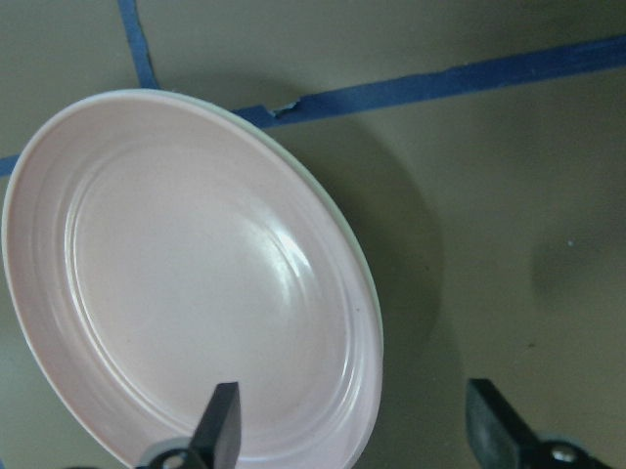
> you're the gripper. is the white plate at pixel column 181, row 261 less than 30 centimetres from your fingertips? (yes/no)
yes
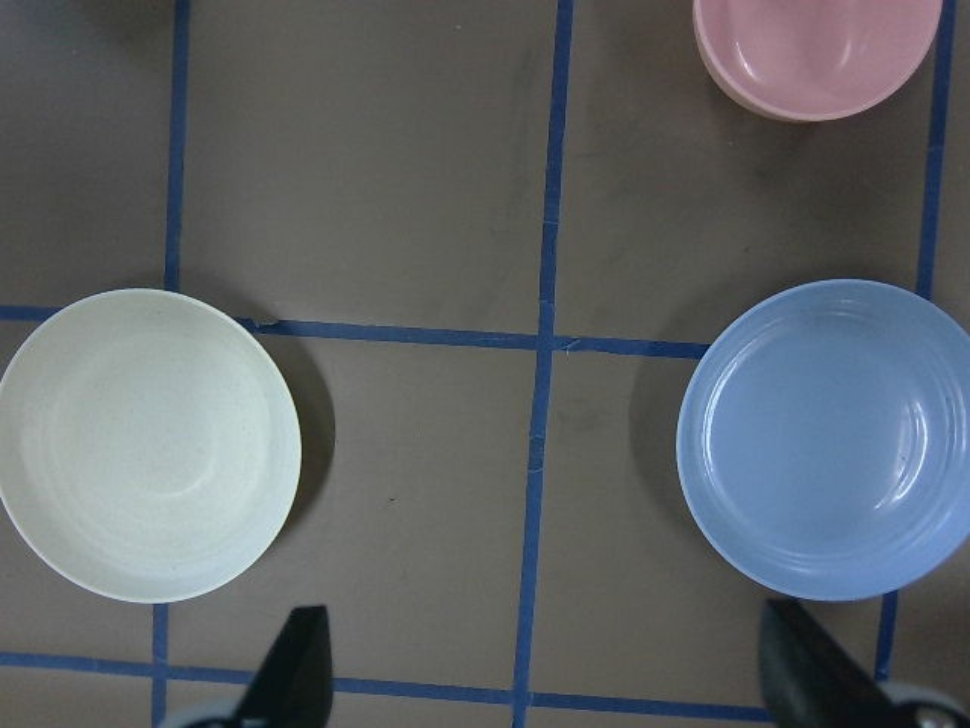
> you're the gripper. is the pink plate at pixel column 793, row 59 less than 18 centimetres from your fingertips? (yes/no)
no
